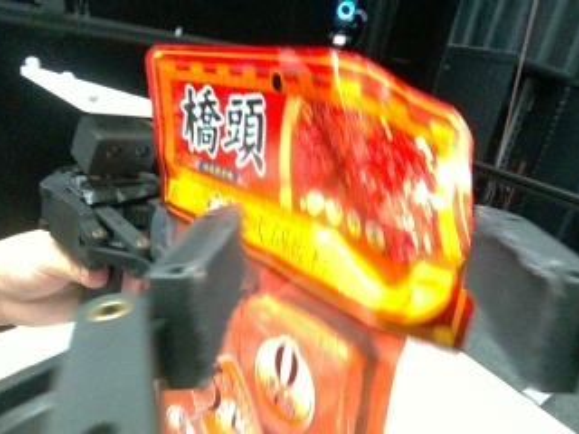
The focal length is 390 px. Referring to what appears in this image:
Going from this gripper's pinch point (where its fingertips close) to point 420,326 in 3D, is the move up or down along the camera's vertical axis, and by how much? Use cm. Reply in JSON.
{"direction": "down", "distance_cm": 3.5}

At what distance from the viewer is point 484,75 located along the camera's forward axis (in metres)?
1.482

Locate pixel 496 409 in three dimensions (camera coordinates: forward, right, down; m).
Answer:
(0.496, 0.272, 0.253)

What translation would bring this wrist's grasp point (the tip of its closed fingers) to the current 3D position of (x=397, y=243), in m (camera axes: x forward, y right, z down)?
(0.035, 0.024, 0.004)

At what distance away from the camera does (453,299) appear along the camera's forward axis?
0.458ft

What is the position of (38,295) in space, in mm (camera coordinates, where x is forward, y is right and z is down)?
(270, -165, 52)

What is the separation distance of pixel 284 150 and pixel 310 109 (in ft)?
0.073

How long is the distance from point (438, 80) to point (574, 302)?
5.725 ft

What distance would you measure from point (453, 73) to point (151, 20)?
116.5 cm

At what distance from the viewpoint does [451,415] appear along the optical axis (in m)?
0.479

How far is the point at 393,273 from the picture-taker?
147mm

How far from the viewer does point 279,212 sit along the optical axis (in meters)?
0.177

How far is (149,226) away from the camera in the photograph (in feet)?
0.858

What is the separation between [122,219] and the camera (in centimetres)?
23.0

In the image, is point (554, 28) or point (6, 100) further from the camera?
point (554, 28)

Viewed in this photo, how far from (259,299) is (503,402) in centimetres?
49.2

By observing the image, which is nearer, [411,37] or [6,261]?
[6,261]

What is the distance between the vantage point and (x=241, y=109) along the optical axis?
7.13 inches

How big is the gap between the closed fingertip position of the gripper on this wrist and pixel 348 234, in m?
0.046

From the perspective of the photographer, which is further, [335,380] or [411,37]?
[411,37]

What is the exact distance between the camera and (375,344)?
0.153 meters

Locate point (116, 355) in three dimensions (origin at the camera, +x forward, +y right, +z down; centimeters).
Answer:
(6.0, -2.6, 2.1)

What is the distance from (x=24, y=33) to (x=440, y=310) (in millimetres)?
979

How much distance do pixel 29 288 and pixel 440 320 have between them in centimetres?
25.2

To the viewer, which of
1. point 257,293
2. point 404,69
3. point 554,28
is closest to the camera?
point 257,293

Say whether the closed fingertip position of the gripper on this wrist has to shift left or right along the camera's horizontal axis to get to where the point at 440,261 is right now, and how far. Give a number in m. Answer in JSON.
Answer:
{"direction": "right", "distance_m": 0.039}

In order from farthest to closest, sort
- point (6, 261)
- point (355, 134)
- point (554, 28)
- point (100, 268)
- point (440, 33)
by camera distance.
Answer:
point (554, 28) > point (440, 33) > point (6, 261) > point (100, 268) > point (355, 134)
